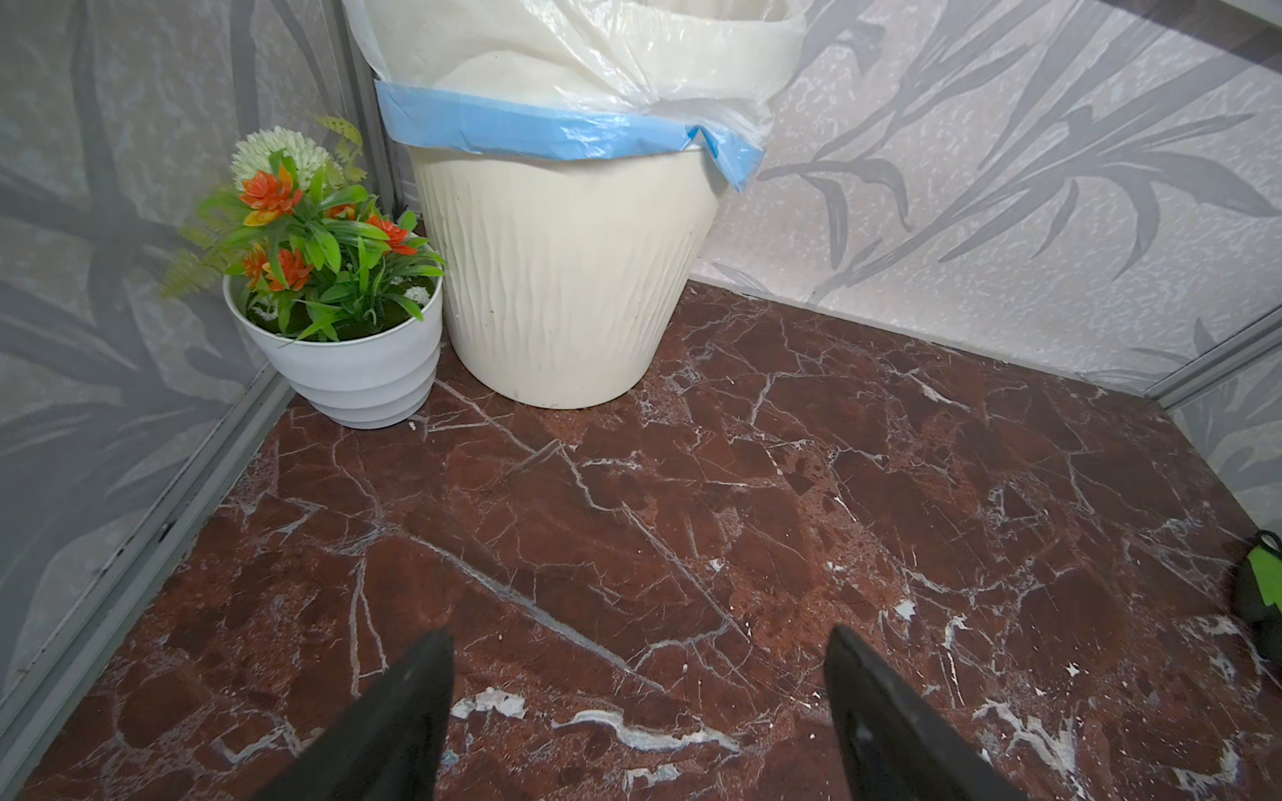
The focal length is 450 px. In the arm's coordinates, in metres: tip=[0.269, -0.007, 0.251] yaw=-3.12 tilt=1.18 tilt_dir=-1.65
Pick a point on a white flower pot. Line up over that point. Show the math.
White flower pot: at (348, 368)
Spot straight below the gripper: (541, 759)
Error right in the image ≈ -0.159 m
Error up in the image ≈ 0.191 m
Image right, in the arm's axes = (cos(yaw), sin(yaw)) = (cos(-3.12), sin(-3.12)) = (-1.000, -0.022)
Image up, in the arm's axes = (-sin(yaw), cos(yaw)) = (0.022, -1.000)
Move = error right · image right + error up · image up = -0.159 · (-1.000, -0.022) + 0.191 · (0.022, -1.000) = (0.163, -0.188) m
Target = tip + move = (0.269, -0.007) + (0.163, -0.188) = (0.432, -0.195) m
Distance to move = √(0.163² + (-0.188)²) = 0.249 m
Lined up before moving (within 0.02 m)? 0.249 ≥ 0.02, so no
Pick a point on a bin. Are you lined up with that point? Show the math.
Bin: at (555, 291)
Spot straight below the gripper: (541, 759)
Error right in the image ≈ -0.031 m (measured in the arm's xy plane; from this camera angle, the point appears right of the landing spot)
Error up in the image ≈ 0.238 m
Image right, in the arm's axes = (cos(yaw), sin(yaw)) = (cos(-3.12), sin(-3.12)) = (-1.000, -0.022)
Image up, in the arm's axes = (-sin(yaw), cos(yaw)) = (0.022, -1.000)
Move = error right · image right + error up · image up = -0.031 · (-1.000, -0.022) + 0.238 · (0.022, -1.000) = (0.036, -0.237) m
Target = tip + move = (0.269, -0.007) + (0.036, -0.237) = (0.305, -0.244) m
Distance to move = √(0.036² + (-0.237)²) = 0.240 m
Lined up (within 0.02 m)? 0.240 ≥ 0.02, so no
